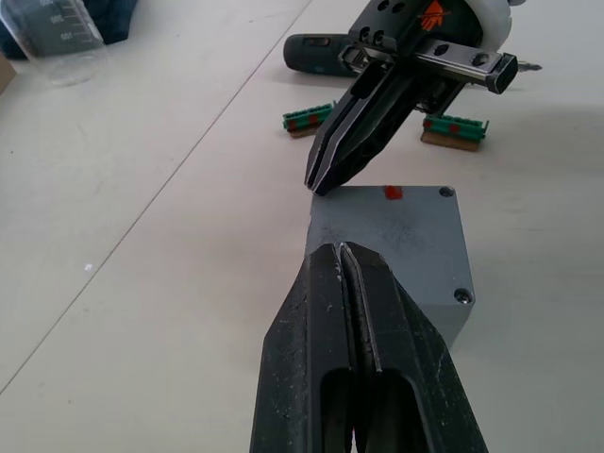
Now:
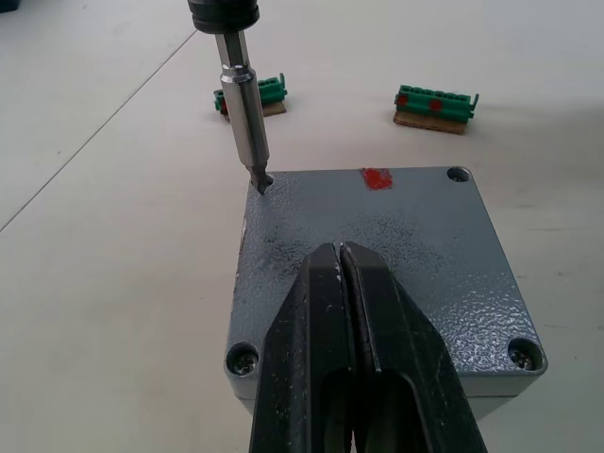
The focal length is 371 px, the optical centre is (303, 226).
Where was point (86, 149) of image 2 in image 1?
[190, 158]
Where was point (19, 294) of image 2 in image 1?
[158, 258]
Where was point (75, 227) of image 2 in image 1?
[188, 216]
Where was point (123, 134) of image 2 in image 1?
[215, 147]
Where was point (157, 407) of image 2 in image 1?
[249, 329]
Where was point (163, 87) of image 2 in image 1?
[243, 108]
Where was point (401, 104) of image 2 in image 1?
[427, 126]
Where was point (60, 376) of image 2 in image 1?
[190, 308]
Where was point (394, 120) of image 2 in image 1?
[421, 139]
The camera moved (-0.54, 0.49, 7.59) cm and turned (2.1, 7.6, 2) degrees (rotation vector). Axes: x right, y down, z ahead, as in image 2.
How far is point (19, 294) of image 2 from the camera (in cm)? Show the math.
In image 1: (158, 258)
Lens distortion: too large to triangulate
Depth ~ 16.0 cm
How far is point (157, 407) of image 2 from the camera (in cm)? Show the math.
In image 1: (249, 329)
Lens distortion: small
Without the rotation = (249, 329) rotated by (-2.1, -7.6, -2) degrees = (201, 350)
Shift in y = 350 - 407 = -57 px
Pixels from centre = 350 - 226 = 124 px
Depth = (focal length * move down - pixels from centre * move ahead) / shift = (371 * 0.49 - 124 * 7.59) / (-57) = (181.79 - 941.16) / (-57) = -759.37 / (-57) = 13.3 cm
